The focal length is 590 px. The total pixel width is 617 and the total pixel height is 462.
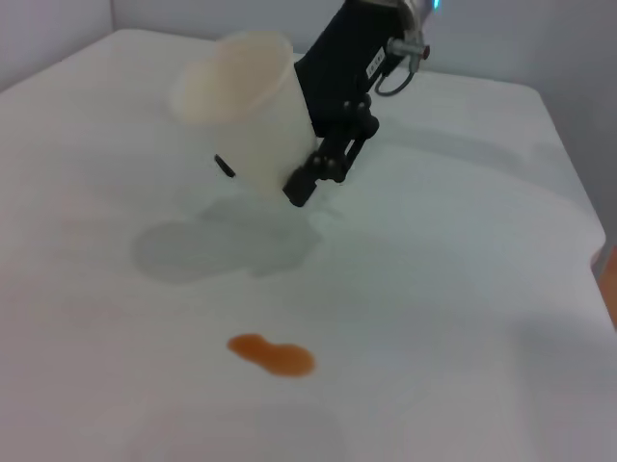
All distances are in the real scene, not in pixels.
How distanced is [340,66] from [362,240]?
0.439 ft

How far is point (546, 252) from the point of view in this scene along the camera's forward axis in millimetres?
456

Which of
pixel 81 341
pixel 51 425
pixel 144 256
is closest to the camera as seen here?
pixel 51 425

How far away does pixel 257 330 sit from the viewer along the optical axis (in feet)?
1.155

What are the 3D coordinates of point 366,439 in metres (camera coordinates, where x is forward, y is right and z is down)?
(0.294, 0.032, 0.103)

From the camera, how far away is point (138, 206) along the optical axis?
18.00 inches

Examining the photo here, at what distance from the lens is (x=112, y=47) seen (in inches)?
31.05

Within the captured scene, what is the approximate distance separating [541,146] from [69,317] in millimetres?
508

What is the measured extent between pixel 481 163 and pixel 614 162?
1.181 ft

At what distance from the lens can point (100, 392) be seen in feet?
0.992

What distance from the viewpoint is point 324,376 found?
326 mm

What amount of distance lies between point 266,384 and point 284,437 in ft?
0.114

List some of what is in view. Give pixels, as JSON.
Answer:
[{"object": "cup", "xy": [240, 115]}]

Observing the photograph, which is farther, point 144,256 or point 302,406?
point 144,256

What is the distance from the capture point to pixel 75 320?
1.132ft

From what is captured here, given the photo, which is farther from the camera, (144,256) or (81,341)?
(144,256)

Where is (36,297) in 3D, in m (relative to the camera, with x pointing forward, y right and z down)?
(0.358, -0.161, 0.039)

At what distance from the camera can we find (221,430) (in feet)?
0.949
